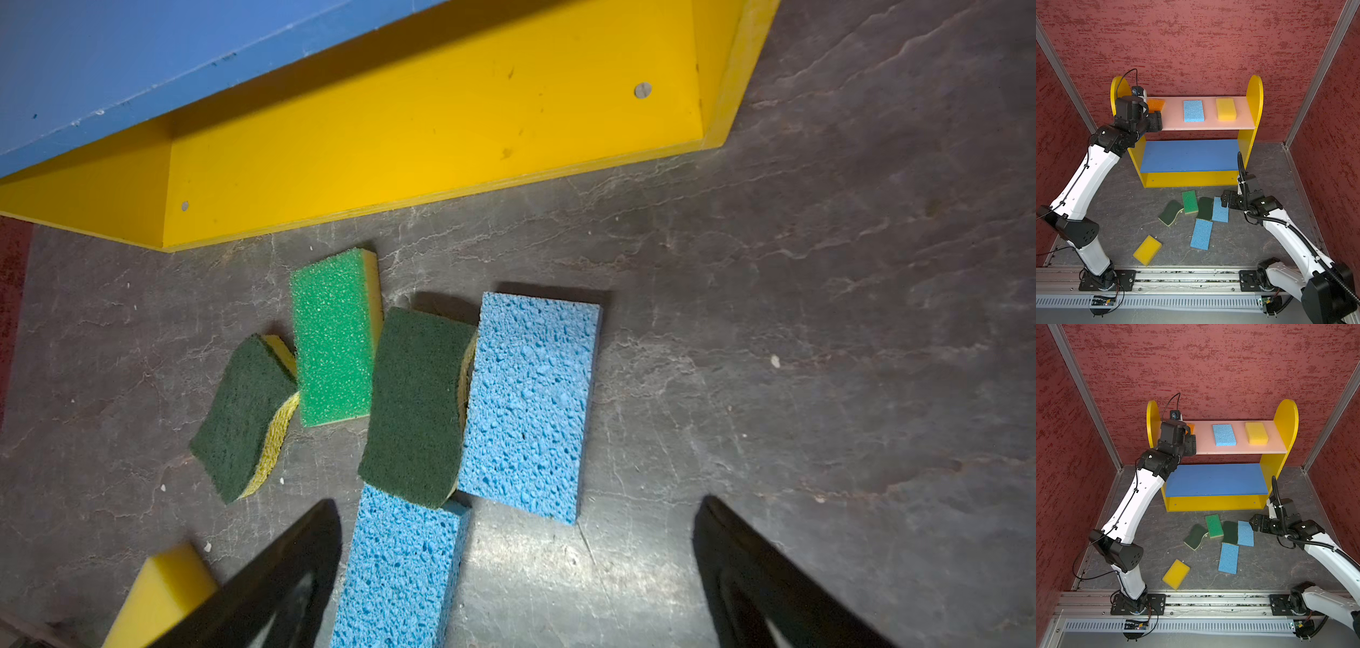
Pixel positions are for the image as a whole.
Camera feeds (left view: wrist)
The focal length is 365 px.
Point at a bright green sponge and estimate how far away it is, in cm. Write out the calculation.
Pixel: (333, 336)
Edges: (333, 255), (345, 420)
Apparent size = √((345 − 333)² + (420 − 255)²) = 165 px
Physical size ≈ 11.4 cm
Depth = focal length × physical size / apparent size = 365 × 11.4 / 165 = 25.2 cm
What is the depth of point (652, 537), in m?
0.20
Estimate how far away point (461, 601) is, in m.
0.24
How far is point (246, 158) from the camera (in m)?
0.33
